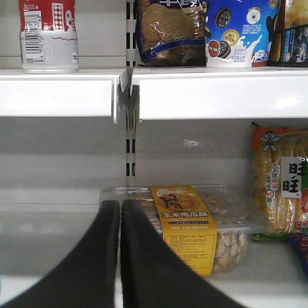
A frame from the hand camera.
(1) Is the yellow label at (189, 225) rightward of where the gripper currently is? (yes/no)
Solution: yes
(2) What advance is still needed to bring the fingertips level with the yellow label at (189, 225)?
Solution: 0.249 metres
